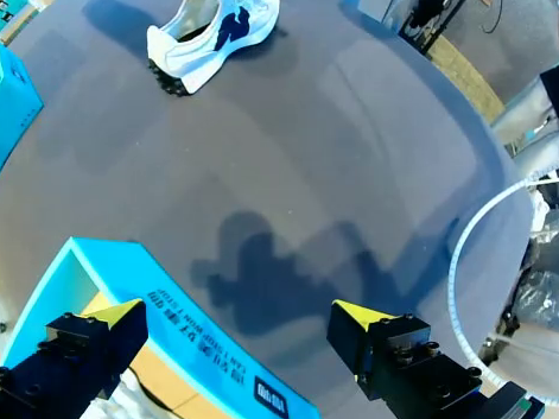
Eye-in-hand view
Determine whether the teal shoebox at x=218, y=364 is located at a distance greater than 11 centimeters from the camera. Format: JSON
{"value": true}

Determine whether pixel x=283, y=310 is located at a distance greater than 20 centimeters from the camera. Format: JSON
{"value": true}

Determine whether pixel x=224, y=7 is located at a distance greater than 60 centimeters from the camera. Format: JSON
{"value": false}

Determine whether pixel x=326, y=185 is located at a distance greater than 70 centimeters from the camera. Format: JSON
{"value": false}

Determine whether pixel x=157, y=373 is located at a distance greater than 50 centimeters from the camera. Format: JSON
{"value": false}

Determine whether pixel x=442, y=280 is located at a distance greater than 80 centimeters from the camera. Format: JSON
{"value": false}

